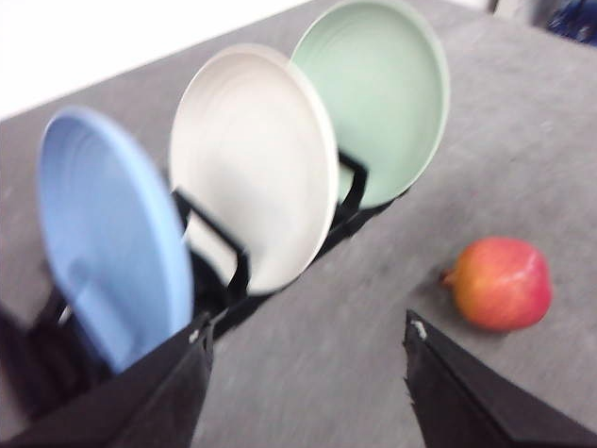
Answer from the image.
Query: does pixel (231, 425) sit further than 700 mm away from the lens
Result: No.
Query: What's the distance from my viewpoint to pixel (20, 304)? Answer in a sentence.
Result: From where the picture was taken, pixel (20, 304) is about 418 mm away.
Query: Find the distance between pixel (555, 165) and the camera. Answer in a sentence.
Result: The distance from the camera to pixel (555, 165) is 552 mm.
Query: Compare the depth of pixel (505, 421) and pixel (244, 282). Which is farther? Answer in a sentence.
Result: Given pixel (505, 421) and pixel (244, 282), the farther one from the lens is pixel (244, 282).
Query: Less than 200 mm from the camera: is that where pixel (225, 124) is?
Result: No.
Query: How far does pixel (413, 81) lie from the point of view of this shot? Answer in a sentence.
Result: The camera sees pixel (413, 81) at a depth of 419 mm.
Query: Can you measure pixel (413, 81) to pixel (231, 425)? Answer in a sentence.
Result: The Euclidean distance from pixel (413, 81) to pixel (231, 425) measures 351 mm.
